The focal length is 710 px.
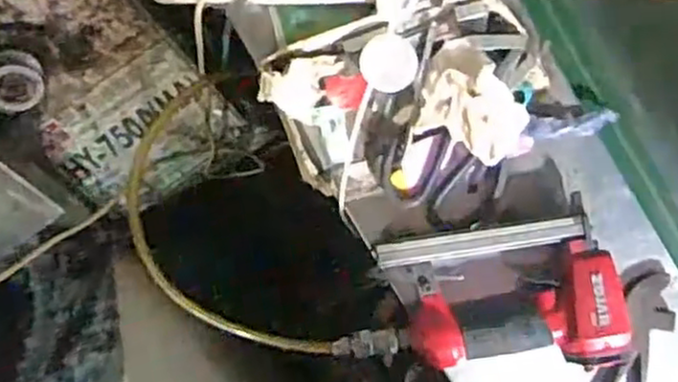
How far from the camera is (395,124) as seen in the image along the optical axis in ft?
1.837

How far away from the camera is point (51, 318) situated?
0.615 meters

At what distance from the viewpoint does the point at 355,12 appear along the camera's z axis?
1.835 ft

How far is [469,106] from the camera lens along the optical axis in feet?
1.746

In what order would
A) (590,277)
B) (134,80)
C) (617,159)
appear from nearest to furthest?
1. (590,277)
2. (617,159)
3. (134,80)

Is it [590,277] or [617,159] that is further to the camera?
[617,159]

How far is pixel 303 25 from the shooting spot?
56.6cm

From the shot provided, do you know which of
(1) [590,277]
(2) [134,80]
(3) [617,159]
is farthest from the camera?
(2) [134,80]

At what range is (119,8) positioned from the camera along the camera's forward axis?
0.612 meters

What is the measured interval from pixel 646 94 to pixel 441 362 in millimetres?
282

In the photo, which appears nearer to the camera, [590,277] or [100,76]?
[590,277]

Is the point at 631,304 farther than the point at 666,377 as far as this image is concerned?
No

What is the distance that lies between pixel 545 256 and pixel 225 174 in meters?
0.355

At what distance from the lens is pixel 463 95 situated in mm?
532

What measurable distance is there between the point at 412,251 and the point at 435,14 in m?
0.185

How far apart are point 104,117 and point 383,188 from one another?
266 millimetres

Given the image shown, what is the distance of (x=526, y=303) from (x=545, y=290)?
19mm

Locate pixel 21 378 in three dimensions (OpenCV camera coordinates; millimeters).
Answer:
(-237, 141, 584)

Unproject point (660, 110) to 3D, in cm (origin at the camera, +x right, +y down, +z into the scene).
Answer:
(27.4, -6.8, 57.8)

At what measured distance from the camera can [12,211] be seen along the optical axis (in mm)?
627

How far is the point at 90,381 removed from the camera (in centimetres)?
59.4

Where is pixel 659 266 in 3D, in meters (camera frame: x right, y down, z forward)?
(0.261, 0.062, 0.558)

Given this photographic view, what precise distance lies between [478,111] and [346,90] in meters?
0.104
